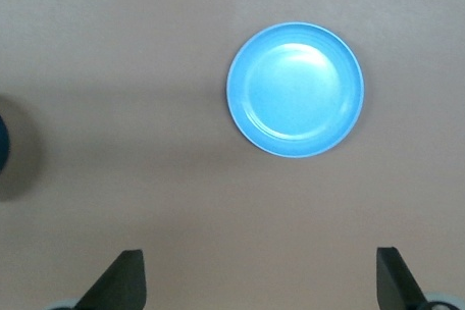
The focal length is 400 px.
Q: Does the plate surpass 0.1 metres in width? Answer yes or no.
A: yes
Q: Guess how far the plate is from the lens.
A: approx. 0.589 metres
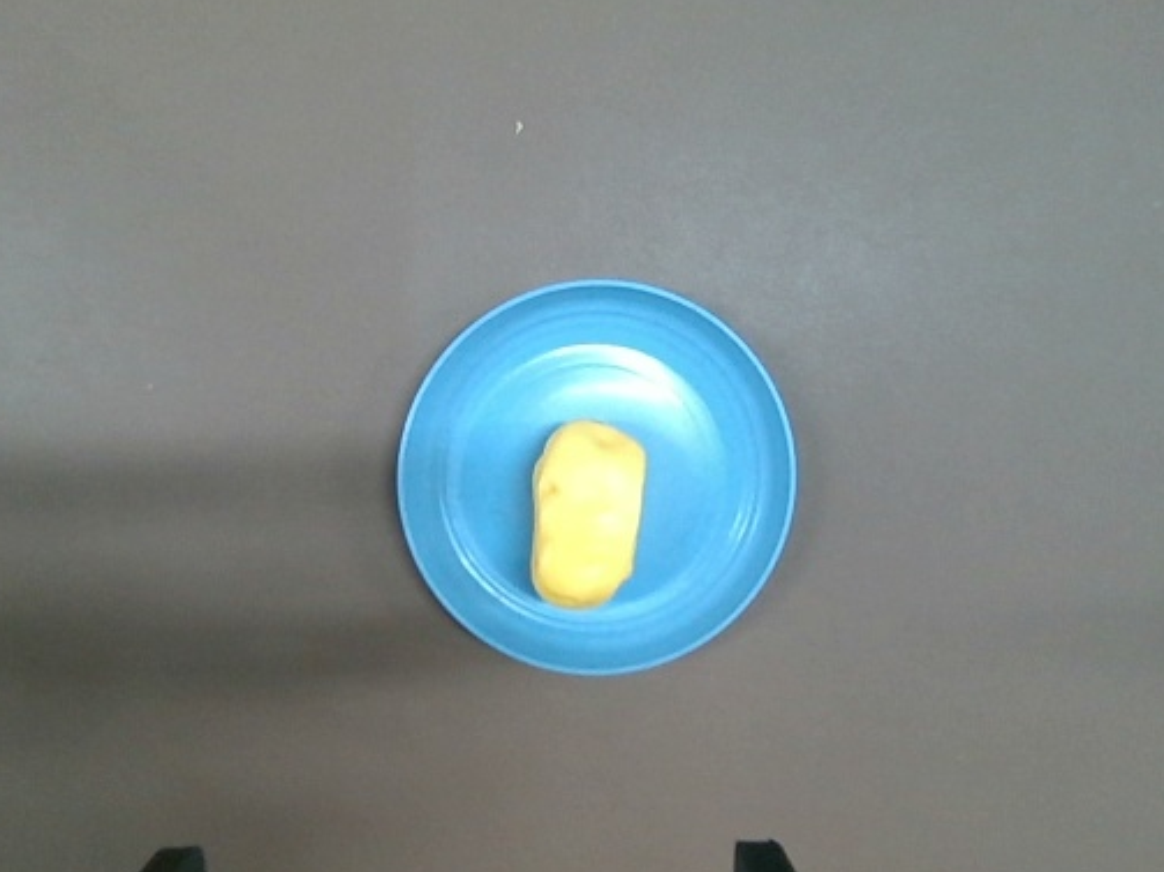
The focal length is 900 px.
Q: Guess how far the plate at 630,357 is from the lens.
A: approx. 0.447 metres
